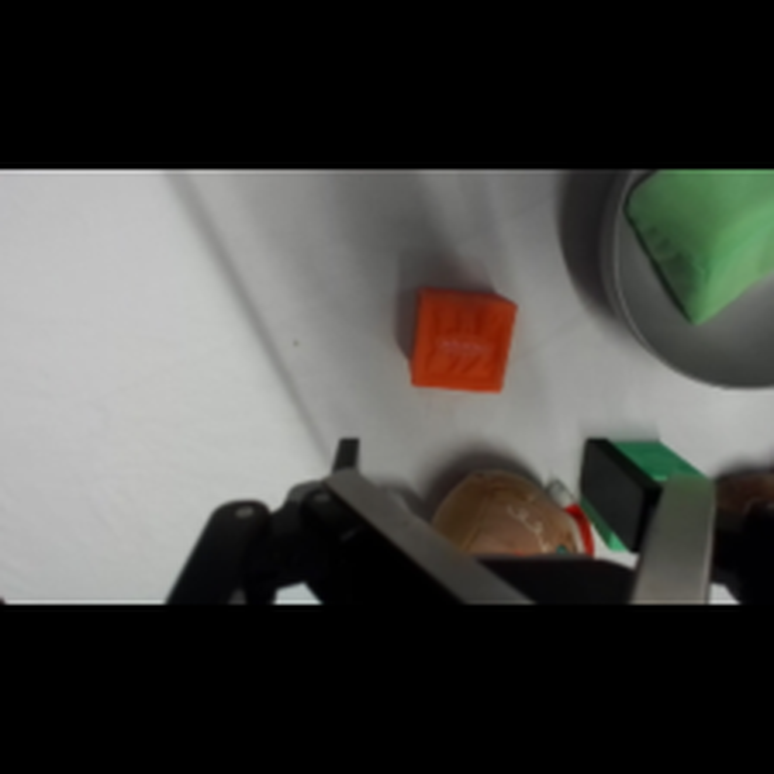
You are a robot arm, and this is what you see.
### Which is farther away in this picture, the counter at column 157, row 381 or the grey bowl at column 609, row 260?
The counter

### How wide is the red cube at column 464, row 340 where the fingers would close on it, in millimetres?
Approximately 58 millimetres

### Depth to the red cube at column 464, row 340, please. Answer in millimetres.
Approximately 247 millimetres

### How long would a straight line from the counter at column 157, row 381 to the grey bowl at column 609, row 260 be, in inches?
Approximately 12 inches

